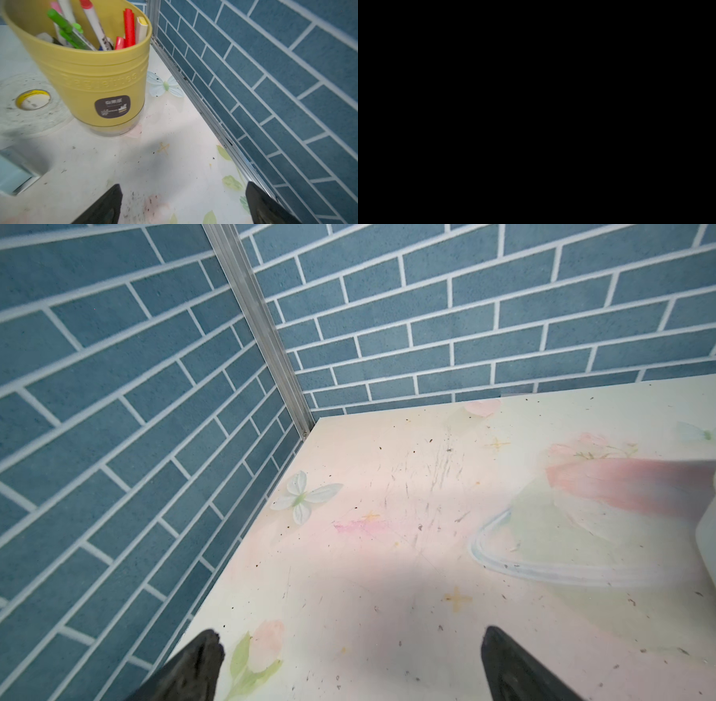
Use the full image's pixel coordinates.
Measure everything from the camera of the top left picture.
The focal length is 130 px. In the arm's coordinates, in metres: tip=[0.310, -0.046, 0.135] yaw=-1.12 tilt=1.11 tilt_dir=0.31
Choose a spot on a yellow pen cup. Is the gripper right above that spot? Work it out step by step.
Yellow pen cup: at (100, 77)
Spot straight below the gripper: (160, 201)
Gap right in the image: about -0.082 m
Gap up in the image: about 0.082 m
Image right, in the arm's axes = (cos(yaw), sin(yaw)) = (cos(-1.12), sin(-1.12)) = (0.436, -0.900)
Image up, in the arm's axes = (-sin(yaw), cos(yaw)) = (0.900, 0.436)
Move = gap right * image right + gap up * image up = -0.082 * (0.436, -0.900) + 0.082 * (0.900, 0.436) = (0.038, 0.110) m
Target = tip + move = (0.310, -0.046) + (0.038, 0.110) = (0.348, 0.064) m
Length of the move = sqrt(0.038^2 + 0.110^2) = 0.116 m
Lined up (within 0.02 m)? 0.116 >= 0.02, so no
